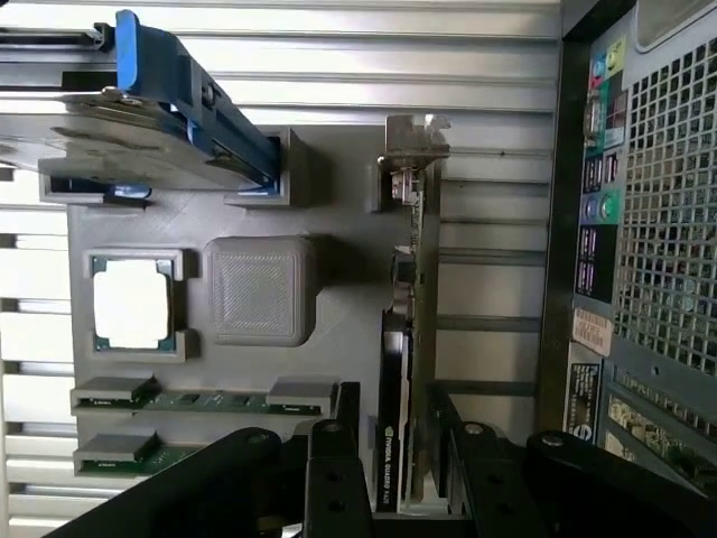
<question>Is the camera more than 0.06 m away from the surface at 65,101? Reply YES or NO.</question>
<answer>YES</answer>
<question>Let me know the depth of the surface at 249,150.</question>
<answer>0.171 m</answer>
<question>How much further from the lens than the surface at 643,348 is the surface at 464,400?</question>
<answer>0.088 m</answer>
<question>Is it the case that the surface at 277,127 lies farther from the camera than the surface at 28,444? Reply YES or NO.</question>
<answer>NO</answer>
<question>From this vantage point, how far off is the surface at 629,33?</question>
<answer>0.196 m</answer>
